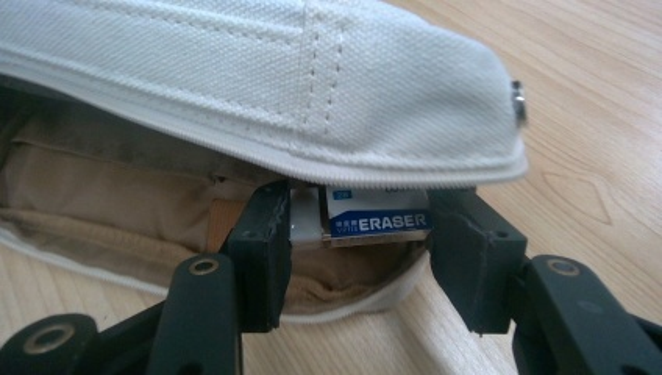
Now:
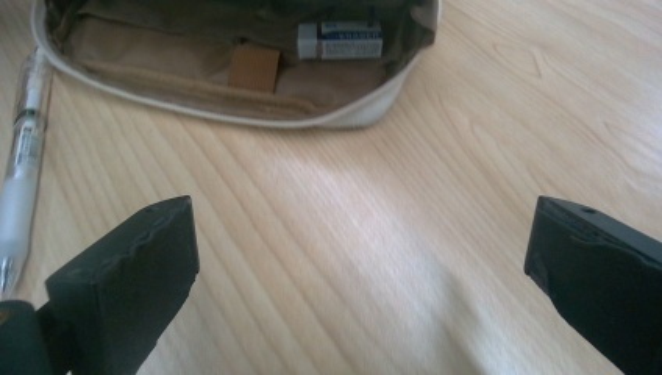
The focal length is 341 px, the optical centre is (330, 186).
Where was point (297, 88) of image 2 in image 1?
[296, 252]
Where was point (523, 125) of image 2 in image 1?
hidden
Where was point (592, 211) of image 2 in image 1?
on the gripper
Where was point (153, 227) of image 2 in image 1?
on the gripper
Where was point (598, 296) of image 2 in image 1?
on the gripper
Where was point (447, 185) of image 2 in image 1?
out of view
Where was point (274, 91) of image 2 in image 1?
hidden
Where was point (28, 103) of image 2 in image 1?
out of view
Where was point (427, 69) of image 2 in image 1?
hidden
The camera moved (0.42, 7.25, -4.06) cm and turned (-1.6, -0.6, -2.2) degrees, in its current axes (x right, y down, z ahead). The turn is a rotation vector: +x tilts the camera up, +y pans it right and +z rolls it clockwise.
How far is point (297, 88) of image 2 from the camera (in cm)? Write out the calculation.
Match in image 1: (296, 252)
Lens distortion: small
Without the rotation = (296, 252) rotated by (1.6, 0.6, 2.2) degrees = (297, 241)
Shift in y = 241 - 88 = 153 px
Pixels from centre = 241 - 186 = 55 px
Depth = (focal length · move down - pixels from centre · move ahead) / shift = (341 · 7.25 - 55 · (-4.06)) / 153 = (2472.25 - (-223.3)) / 153 = 2695.55 / 153 = 17.6 cm
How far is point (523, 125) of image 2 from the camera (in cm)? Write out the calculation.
Match in image 1: hidden, so can't triangulate
Depth by eye ≈ 16.2 cm
